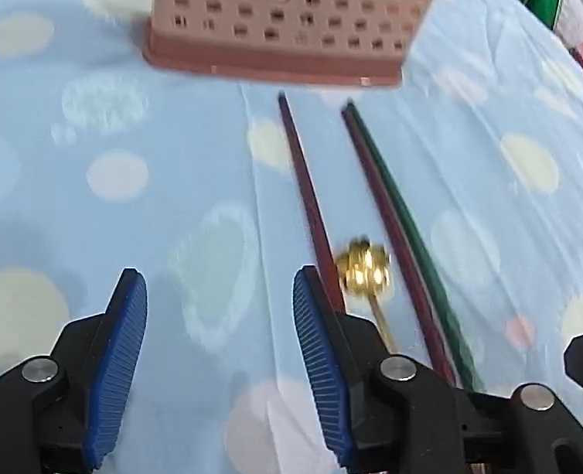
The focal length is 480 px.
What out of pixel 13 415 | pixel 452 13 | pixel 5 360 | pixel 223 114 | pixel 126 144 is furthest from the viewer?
pixel 452 13

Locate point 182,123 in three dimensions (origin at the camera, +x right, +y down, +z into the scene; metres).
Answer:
(-0.060, -0.062, 0.250)

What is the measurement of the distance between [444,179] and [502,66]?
0.647 feet

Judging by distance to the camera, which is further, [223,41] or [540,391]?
[223,41]

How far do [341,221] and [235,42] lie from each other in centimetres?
12.6

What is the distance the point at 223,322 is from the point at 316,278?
0.087m

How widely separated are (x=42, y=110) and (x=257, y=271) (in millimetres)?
147

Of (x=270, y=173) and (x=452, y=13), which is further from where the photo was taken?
(x=452, y=13)

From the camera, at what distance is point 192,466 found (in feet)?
0.517

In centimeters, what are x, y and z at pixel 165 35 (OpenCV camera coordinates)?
(-7.4, -12.0, 25.9)

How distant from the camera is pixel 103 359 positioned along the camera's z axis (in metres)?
0.083

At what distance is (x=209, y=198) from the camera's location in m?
0.227

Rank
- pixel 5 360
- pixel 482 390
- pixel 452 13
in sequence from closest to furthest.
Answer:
pixel 5 360
pixel 482 390
pixel 452 13

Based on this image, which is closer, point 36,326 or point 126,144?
point 36,326

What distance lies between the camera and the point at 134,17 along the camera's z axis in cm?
29.6

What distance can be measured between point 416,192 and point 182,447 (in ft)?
0.597

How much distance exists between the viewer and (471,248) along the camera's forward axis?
25.2 cm

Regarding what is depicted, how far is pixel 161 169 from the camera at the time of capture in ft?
0.751

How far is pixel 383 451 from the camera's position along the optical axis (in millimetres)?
73

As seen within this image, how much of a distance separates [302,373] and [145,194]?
4.33 inches

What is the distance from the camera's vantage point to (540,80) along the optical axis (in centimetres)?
40.5

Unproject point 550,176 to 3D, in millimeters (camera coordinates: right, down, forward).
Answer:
(191, -35, 309)

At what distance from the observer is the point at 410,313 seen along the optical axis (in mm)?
220
